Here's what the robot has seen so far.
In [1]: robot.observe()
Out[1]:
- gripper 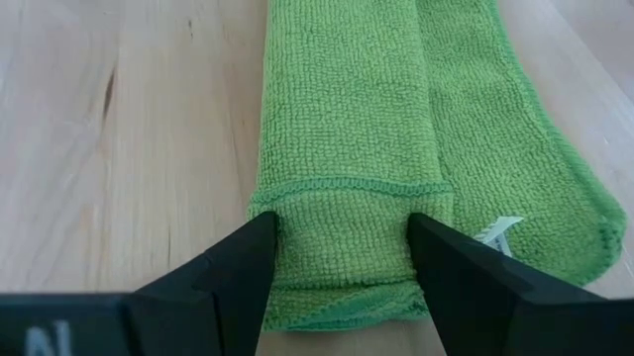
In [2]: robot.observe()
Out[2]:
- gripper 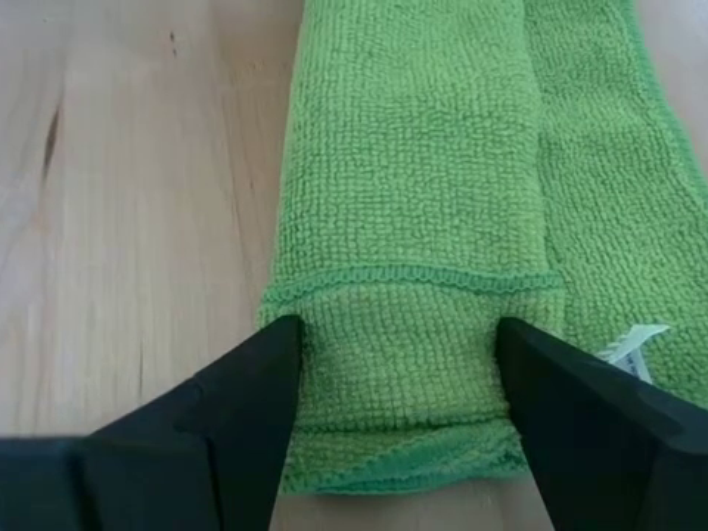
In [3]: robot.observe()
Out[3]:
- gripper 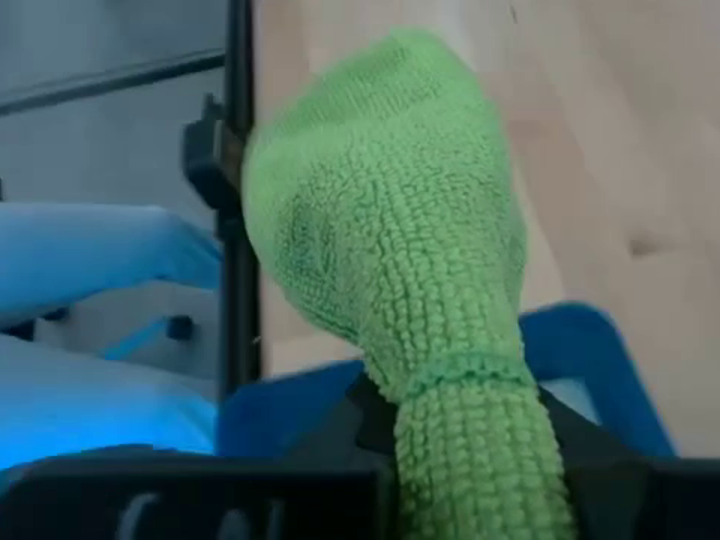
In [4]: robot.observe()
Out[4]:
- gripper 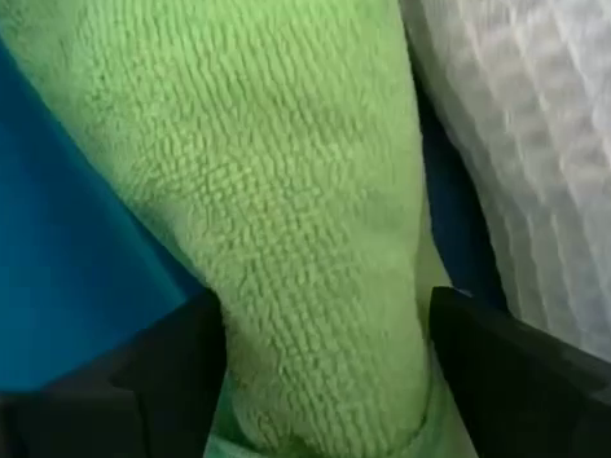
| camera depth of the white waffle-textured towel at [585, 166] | 89 mm |
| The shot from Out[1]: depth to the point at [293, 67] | 128 mm |
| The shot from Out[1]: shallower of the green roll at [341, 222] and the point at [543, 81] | the green roll at [341, 222] |
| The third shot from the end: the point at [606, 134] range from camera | 143 mm |
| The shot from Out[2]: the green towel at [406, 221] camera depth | 120 mm |
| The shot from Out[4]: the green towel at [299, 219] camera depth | 84 mm |
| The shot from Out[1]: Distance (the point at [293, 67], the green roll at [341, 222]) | 65 mm |
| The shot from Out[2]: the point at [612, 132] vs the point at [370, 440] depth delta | 40 mm |
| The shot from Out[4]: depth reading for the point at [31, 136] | 114 mm |
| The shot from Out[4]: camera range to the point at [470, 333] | 81 mm |
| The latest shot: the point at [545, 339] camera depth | 72 mm |
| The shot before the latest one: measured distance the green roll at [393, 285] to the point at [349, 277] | 15 mm |
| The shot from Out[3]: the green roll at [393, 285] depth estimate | 83 mm |
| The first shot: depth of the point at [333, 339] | 103 mm |
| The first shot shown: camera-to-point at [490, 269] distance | 67 mm |
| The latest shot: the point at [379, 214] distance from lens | 88 mm |
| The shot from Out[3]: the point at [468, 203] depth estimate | 94 mm |
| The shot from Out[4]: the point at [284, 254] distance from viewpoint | 84 mm |
